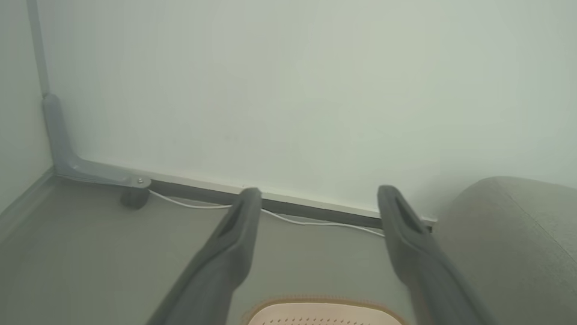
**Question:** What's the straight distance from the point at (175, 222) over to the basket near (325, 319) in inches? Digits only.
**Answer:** 17.6

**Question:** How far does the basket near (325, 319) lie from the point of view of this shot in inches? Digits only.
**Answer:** 19.6

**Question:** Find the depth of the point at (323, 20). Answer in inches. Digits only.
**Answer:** 23.4

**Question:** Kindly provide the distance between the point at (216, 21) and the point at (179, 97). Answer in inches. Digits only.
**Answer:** 7.4

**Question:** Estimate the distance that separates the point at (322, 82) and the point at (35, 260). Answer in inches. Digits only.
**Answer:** 26.9

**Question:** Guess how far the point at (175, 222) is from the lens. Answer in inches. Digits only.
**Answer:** 29.8

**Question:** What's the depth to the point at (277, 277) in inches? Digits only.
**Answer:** 26.6

